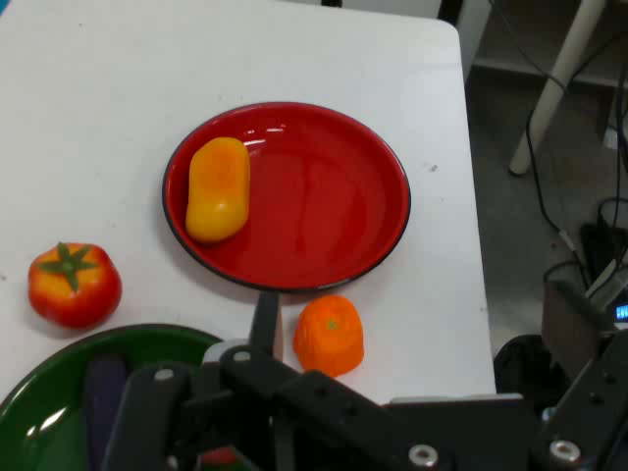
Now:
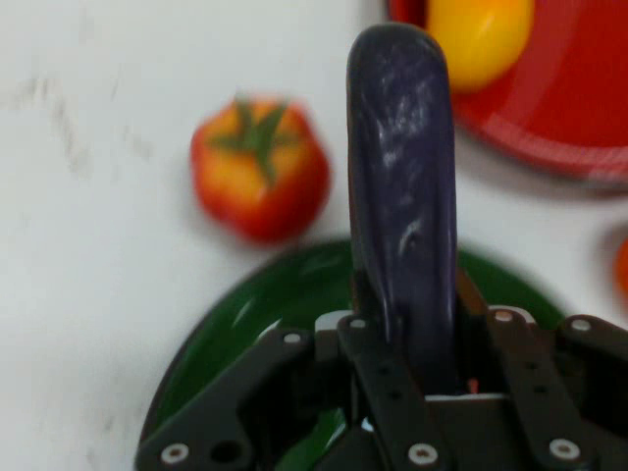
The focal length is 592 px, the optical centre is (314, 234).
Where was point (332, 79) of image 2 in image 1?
[136, 234]
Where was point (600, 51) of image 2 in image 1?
[298, 224]
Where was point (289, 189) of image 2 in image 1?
[89, 295]
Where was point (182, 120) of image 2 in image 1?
[30, 257]
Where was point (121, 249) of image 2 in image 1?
out of view
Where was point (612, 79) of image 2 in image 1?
[303, 240]
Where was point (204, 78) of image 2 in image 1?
[50, 231]
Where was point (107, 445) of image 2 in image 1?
out of view
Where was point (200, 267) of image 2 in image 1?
[30, 350]
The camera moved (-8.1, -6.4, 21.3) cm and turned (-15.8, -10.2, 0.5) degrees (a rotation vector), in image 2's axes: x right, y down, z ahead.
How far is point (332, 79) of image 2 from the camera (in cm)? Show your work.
Match in image 1: (136, 234)
Lens distortion: small
Without the rotation = (136, 234) rotated by (15.8, 10.2, -0.5) degrees = (242, 70)
Disparity in x = 242 - 332 = -90 px
Pixels from centre = 242 - 314 = -72 px
Depth = (focal length × move right - pixels from centre × move ahead) / disparity = (592 × (-8.1) - (-72) × 21.3) / (-90) = (-4795.2 - (-1533.6)) / (-90) = -3261.6 / (-90) = 36.2 cm
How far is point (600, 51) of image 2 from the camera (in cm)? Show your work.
Match in image 1: (298, 224)
Lens distortion: small
Without the rotation = (298, 224) rotated by (15.8, 10.2, -0.5) degrees = (406, 54)
Disparity in x = 406 - 600 = -194 px
Pixels from centre = 406 - 314 = 92 px
Depth = (focal length × move right - pixels from centre × move ahead) / disparity = (592 × (-8.1) - 92 × 21.3) / (-194) = (-4795.2 - 1959.6) / (-194) = -6754.8 / (-194) = 34.8 cm
